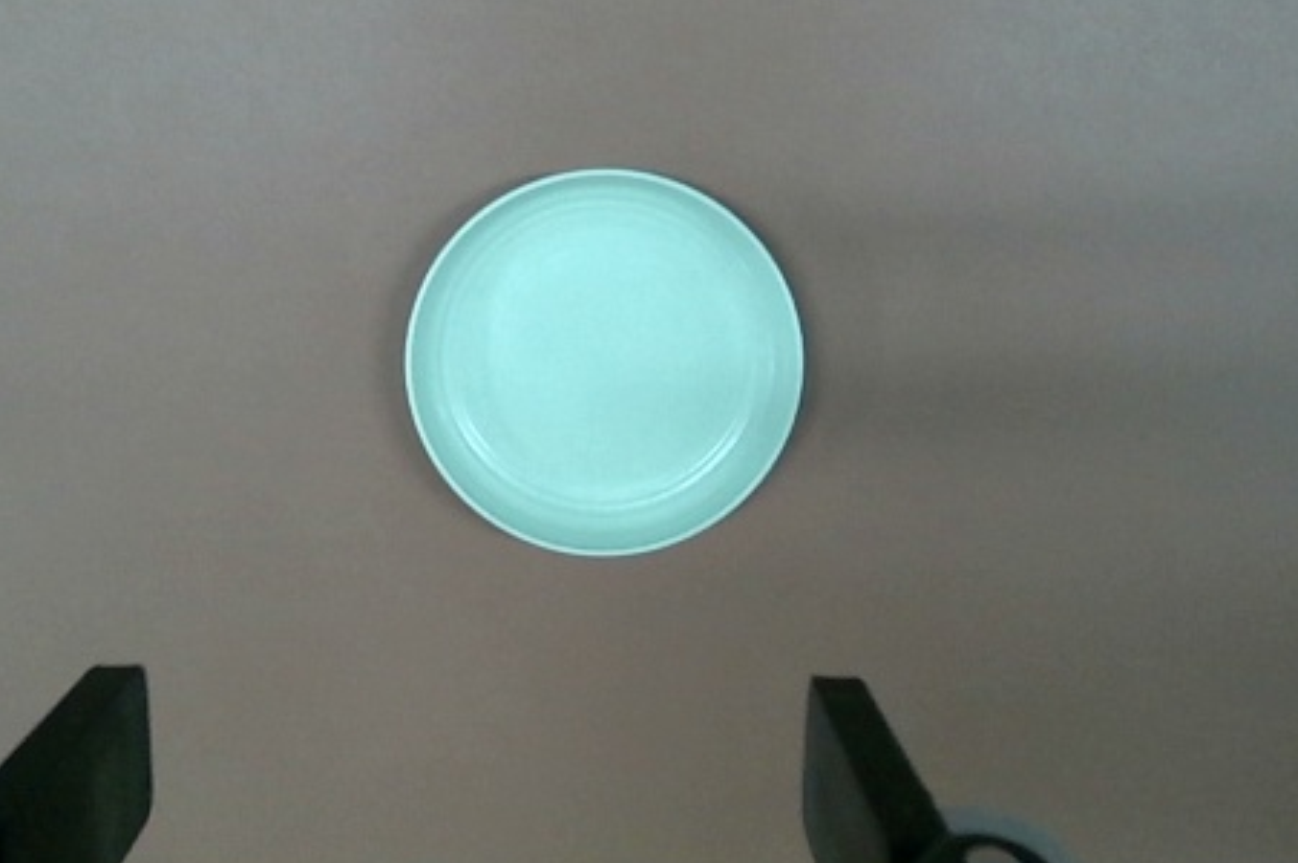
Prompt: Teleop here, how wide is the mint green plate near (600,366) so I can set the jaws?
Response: 0.203 m

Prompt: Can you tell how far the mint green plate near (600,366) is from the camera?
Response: 0.588 m

